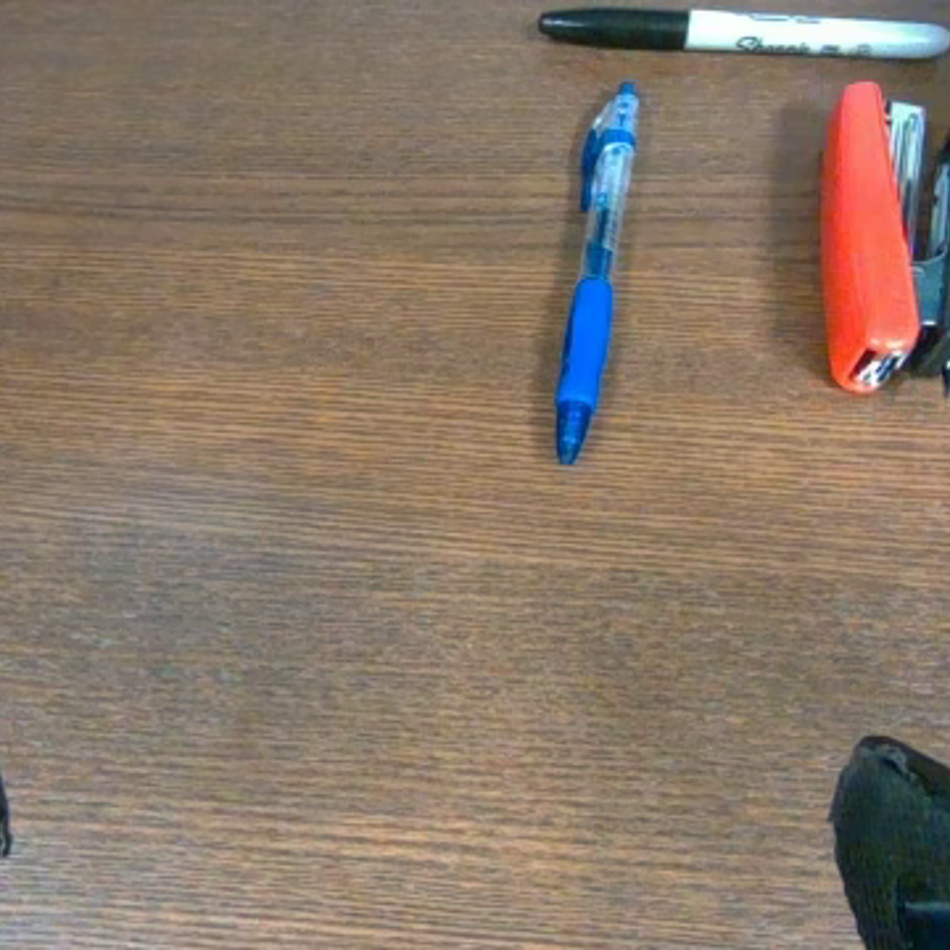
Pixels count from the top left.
Operator: How much reach is still needed along the approach axis to get level with the orange stapler at column 885, row 238? Give it in centimetres.
Robot: 16.4
Operator: Q: in the gripper frame, how should the end effector translate to align with the orange stapler at column 885, row 238? Give it in centimetres.
Robot: right: 12.3, then up: 2.9
Operator: pointing line of jaws within 3.3 cm of the blue pen at column 589, row 273
Robot: no
